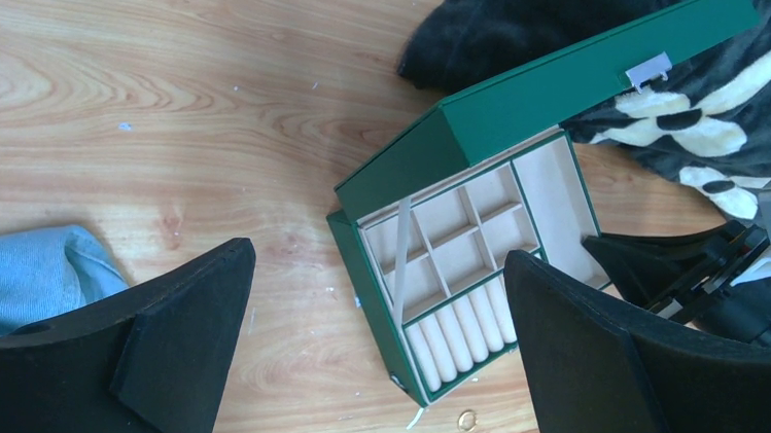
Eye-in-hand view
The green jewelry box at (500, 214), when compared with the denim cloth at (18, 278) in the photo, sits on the right.
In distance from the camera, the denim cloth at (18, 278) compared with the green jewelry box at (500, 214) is closer.
